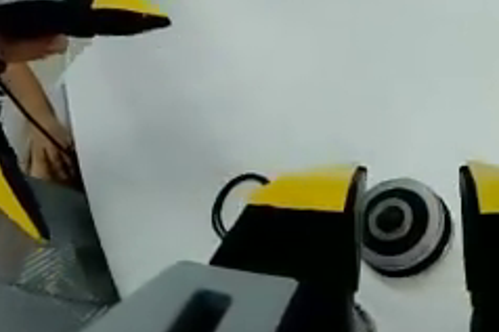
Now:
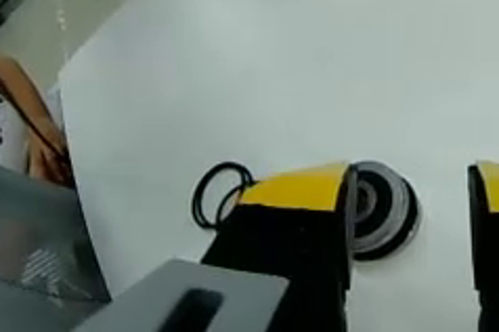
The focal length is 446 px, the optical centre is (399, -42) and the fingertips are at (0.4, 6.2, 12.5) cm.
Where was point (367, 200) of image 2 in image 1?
[403, 219]
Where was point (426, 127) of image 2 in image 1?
[431, 132]
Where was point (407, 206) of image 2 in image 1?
[443, 226]
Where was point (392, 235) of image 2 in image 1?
[427, 254]
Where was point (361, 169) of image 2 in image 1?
[392, 183]
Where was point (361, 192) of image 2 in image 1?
[394, 208]
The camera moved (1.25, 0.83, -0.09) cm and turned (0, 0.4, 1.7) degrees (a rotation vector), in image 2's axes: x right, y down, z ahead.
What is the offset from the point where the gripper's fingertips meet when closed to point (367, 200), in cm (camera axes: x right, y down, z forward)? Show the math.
Match in image 1: (403, 219)
Lens distortion: too large to triangulate
Estimated depth ≈ 15.8 cm
Right of the camera ≈ -1.3 cm
Down from the camera ≈ 9.6 cm
From the fingertips = (right, down, depth) − fingertips = (-1.3, 9.6, 15.8) − (0.4, 6.2, 12.5) = (-1.7, 3.4, 3.3) cm
Between the fingers? no
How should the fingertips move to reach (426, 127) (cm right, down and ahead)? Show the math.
Match in image 1: (431, 132)
Lens distortion: small
Without the rotation = (431, 132) rotated by (0, -0.4, -1.7) degrees = (433, 131)
Shift in x = 433 − 426 = 7 px, too small to triangulate
Estimated depth ≈ 20.1 cm
Right of the camera ≈ 1.3 cm
Down from the camera ≈ 8.0 cm
From the fingertips = (right, down, depth) − fingertips = (1.3, 8.0, 20.1) − (0.4, 6.2, 12.5) = (0.9, 1.8, 7.6) cm
Between the fingers? no
